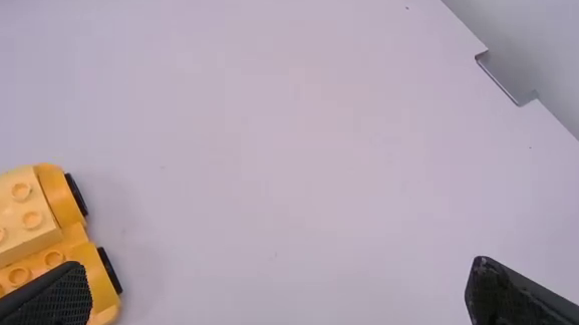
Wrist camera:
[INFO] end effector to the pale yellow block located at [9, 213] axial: 3.1 inches
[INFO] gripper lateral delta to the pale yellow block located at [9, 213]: Left 4.9 inches
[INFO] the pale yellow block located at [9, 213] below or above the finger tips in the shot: Above
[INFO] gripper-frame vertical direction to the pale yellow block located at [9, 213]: Down
